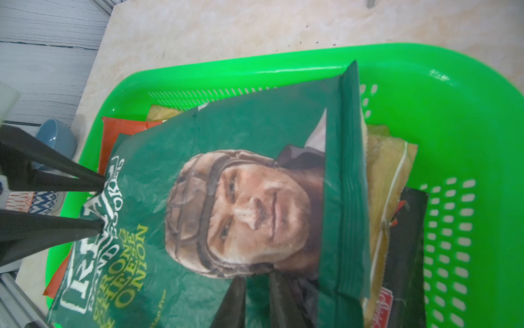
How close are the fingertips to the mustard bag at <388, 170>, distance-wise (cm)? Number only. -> 10
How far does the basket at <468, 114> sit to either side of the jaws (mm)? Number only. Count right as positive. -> 107
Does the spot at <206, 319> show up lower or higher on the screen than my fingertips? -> lower
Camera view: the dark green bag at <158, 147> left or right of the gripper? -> left
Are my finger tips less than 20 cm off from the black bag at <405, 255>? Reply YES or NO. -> YES
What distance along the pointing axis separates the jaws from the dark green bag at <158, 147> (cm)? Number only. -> 9
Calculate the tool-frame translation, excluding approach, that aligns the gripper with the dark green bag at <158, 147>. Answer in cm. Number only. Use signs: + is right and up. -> [-9, 4]
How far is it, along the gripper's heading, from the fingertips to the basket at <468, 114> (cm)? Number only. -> 4
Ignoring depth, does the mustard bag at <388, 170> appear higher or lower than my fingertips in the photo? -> higher
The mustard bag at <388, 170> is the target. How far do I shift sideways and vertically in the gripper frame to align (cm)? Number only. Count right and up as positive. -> [8, 4]
